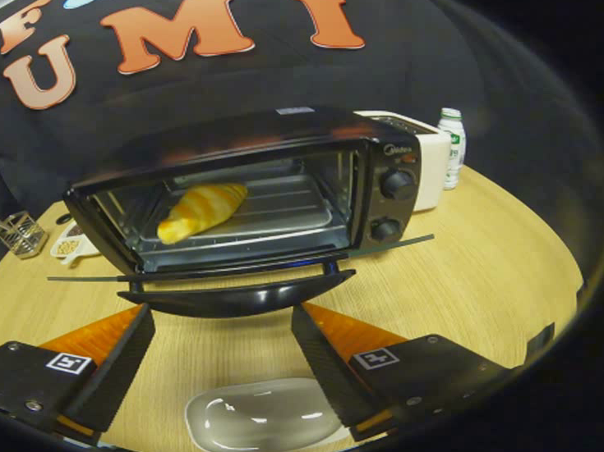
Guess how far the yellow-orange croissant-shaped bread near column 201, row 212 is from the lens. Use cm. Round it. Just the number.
30
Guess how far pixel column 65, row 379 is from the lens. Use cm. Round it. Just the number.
5
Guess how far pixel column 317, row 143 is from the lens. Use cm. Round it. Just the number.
24
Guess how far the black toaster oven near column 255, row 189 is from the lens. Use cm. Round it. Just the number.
39
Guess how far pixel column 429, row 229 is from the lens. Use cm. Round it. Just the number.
39
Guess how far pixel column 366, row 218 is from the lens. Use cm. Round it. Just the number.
28
